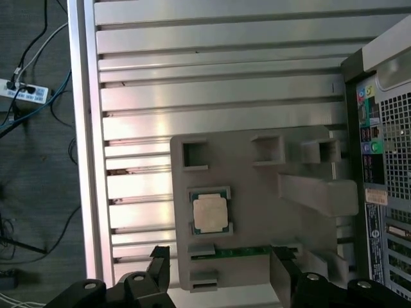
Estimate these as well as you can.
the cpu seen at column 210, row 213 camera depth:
32.4 centimeters
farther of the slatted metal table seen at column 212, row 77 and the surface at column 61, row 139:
the surface at column 61, row 139
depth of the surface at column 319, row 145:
32.6 centimeters
